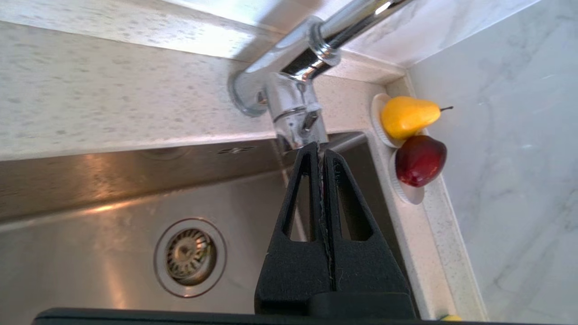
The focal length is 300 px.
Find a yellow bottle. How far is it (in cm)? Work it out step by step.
Location: (410, 113)
Opposite edges: (403, 96), (423, 127)
Size in pixels = √((423 − 403)² + (127 − 96)²) = 37 px
Physical size ≈ 6.2 cm
Depth = focal length × physical size ÷ size in pixels = 300 × 6.2 ÷ 37 = 50.3 cm
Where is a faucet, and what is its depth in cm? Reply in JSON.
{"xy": [272, 86], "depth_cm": 26.3}
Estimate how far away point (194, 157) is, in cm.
29.9
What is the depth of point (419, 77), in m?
0.543
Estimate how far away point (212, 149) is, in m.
0.290
